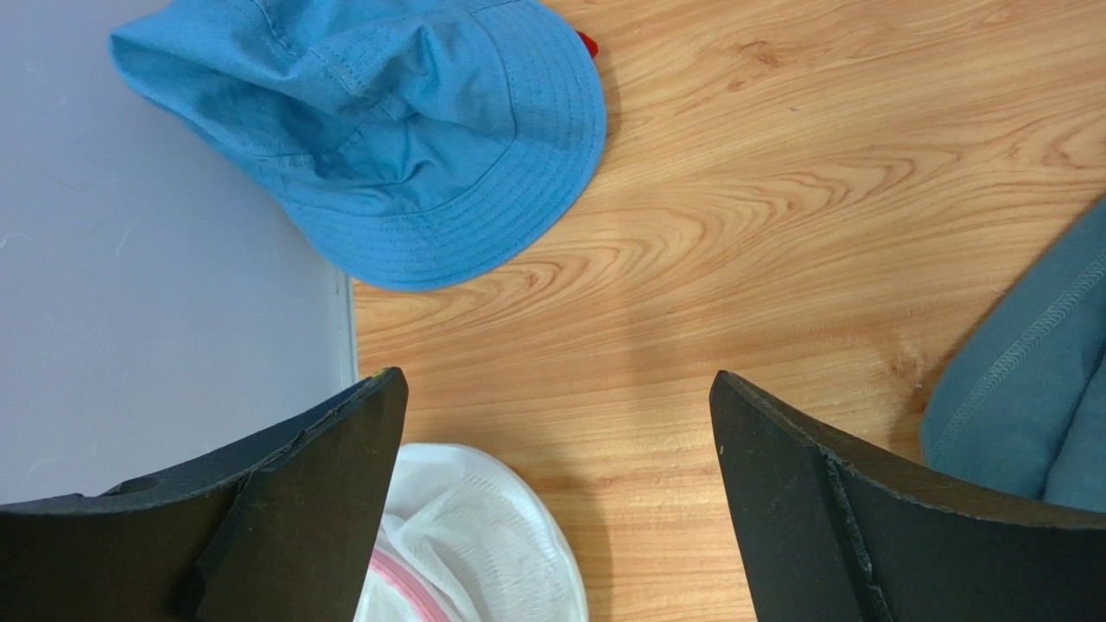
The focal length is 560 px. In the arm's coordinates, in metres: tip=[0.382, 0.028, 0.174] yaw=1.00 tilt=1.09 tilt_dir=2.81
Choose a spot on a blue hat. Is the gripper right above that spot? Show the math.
Blue hat: at (404, 111)
Spot straight below the gripper: (689, 397)
Error right in the image ≈ -0.137 m
Error up in the image ≈ 0.157 m
Image right, in the arm's axes = (cos(yaw), sin(yaw)) = (cos(1.00), sin(1.00)) = (0.540, 0.841)
Image up, in the arm's axes = (-sin(yaw), cos(yaw)) = (-0.841, 0.540)
Move = error right × image right + error up × image up = -0.137 × (0.540, 0.841) + 0.157 × (-0.841, 0.540) = (-0.206, -0.030) m
New position = tip + move = (0.382, 0.028) + (-0.206, -0.030) = (0.176, -0.002) m
Length of the move = √((-0.206)² + (-0.030)²) = 0.208 m
Lined up (within 0.02 m)? 0.208 ≥ 0.02, so no
